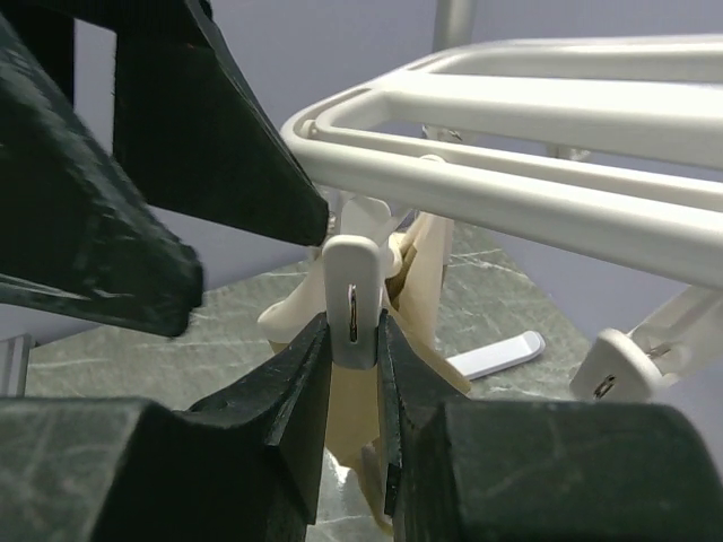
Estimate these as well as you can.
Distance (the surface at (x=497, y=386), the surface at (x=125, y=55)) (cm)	52.9
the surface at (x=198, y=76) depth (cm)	12.2
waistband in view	no
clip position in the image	(x=353, y=302)
